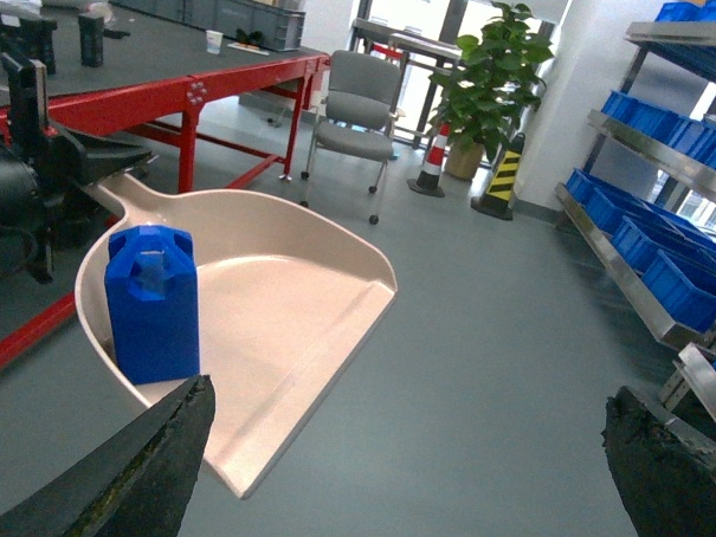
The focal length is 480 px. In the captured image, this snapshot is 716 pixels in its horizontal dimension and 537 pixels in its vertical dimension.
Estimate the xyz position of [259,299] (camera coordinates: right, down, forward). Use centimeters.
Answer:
(-7.6, 2.4, 36.7)

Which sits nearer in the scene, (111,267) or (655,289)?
(111,267)

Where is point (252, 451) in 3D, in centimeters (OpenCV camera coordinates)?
(-5.7, 9.9, 25.5)

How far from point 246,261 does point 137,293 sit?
0.148 metres

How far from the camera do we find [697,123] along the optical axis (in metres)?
2.183

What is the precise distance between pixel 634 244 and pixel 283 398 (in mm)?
2557

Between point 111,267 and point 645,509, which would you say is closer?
point 645,509

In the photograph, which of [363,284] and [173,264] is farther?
[363,284]

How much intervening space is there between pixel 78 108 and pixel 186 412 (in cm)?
131.9

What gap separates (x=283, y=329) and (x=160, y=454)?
27.1 cm

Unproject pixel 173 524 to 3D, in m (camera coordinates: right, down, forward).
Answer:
(-0.033, 0.046, 0.084)

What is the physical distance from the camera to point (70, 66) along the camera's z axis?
1359mm

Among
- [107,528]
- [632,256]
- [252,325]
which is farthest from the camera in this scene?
[632,256]

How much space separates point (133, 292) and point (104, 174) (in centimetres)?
12.5

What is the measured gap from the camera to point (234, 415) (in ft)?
0.900

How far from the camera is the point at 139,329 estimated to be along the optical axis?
0.258 meters

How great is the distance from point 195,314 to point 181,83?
1.539 metres

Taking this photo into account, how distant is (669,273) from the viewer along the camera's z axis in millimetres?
2057

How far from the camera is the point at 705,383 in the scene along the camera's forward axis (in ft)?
5.356

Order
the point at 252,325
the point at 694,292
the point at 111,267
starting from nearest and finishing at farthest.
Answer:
the point at 111,267 → the point at 252,325 → the point at 694,292

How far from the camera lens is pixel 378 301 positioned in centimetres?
38.9

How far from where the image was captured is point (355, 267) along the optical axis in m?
0.408

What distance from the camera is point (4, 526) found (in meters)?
0.060
